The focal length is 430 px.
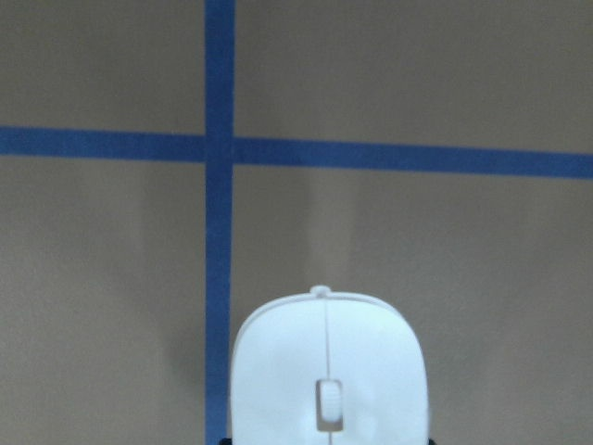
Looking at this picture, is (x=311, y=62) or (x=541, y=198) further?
(x=541, y=198)

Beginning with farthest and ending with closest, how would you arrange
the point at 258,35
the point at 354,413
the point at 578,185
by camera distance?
the point at 578,185, the point at 258,35, the point at 354,413

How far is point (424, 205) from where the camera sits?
0.171 meters

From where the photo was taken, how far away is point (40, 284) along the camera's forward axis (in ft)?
0.553

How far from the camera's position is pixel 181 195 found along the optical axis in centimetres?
16.1

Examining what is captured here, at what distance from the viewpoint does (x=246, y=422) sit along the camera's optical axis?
0.414 ft

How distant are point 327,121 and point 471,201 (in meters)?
0.066

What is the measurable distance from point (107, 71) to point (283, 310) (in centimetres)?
10.0

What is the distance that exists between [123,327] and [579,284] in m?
0.196

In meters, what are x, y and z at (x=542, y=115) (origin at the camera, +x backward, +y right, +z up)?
(-0.163, 0.093, 0.041)

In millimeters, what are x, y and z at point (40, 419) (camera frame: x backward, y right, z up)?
(-188, -112, -86)

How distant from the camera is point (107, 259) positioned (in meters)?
0.167

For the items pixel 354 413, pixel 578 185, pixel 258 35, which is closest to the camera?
pixel 354 413

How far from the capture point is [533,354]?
199 millimetres

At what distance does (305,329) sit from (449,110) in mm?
97

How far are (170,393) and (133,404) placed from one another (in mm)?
17

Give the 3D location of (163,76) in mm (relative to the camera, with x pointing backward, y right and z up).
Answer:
(-148, -46, 51)

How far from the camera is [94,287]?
170 mm

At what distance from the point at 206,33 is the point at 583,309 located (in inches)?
7.69

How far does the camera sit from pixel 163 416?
191mm

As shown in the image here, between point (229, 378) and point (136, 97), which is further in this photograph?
point (229, 378)

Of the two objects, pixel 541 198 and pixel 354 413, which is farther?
pixel 541 198

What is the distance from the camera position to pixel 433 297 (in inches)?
7.26
